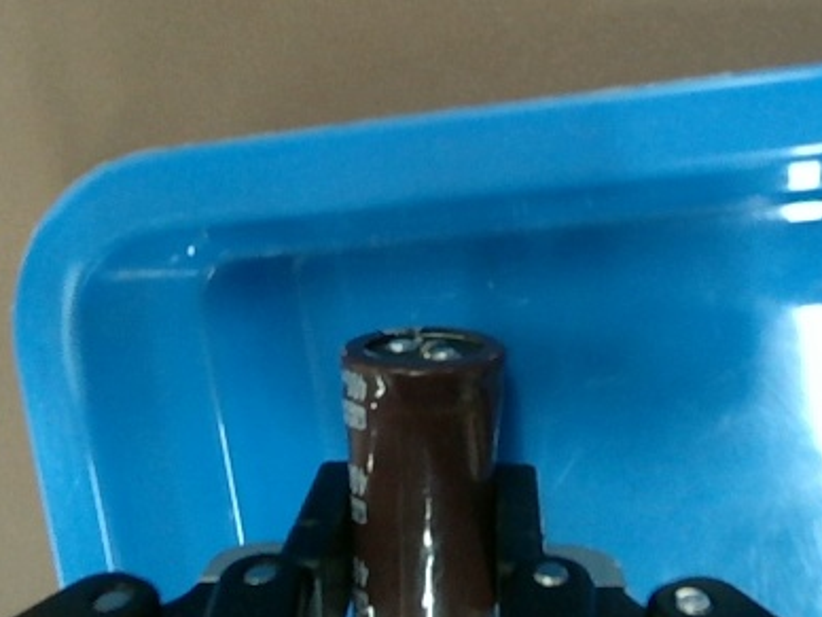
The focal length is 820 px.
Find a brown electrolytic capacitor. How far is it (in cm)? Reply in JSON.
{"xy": [420, 518], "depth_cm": 13.8}
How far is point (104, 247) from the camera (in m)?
0.15
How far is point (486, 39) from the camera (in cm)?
16.1
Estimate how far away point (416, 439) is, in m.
0.14
